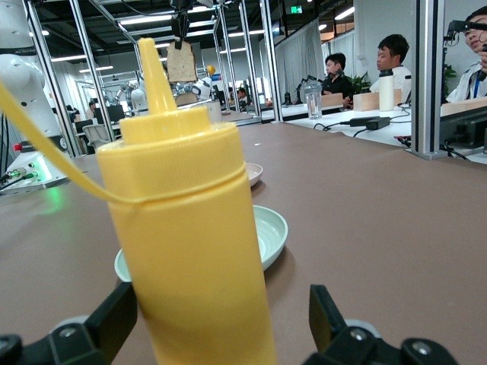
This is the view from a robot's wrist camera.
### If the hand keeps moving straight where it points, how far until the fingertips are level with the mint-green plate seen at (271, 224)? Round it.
Roughly 8 in ahead of the tips.

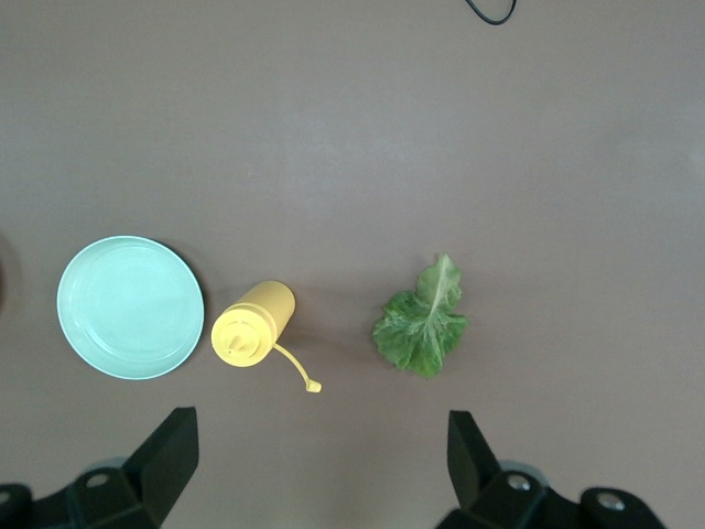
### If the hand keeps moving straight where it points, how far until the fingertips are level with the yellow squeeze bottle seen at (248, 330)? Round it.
Roughly 10 in ahead of the tips.

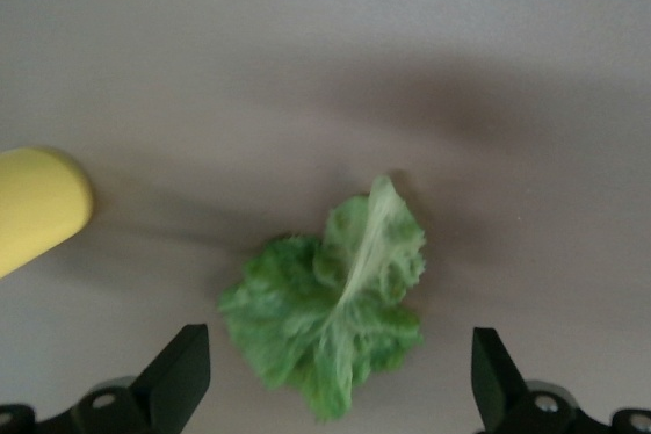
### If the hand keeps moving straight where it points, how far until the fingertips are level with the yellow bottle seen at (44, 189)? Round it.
Roughly 4 in ahead of the tips.

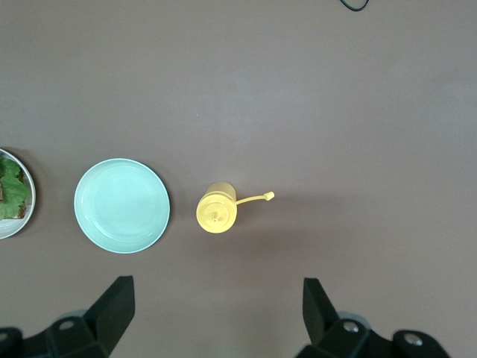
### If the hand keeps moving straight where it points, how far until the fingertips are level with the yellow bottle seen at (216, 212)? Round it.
Roughly 10 in ahead of the tips.

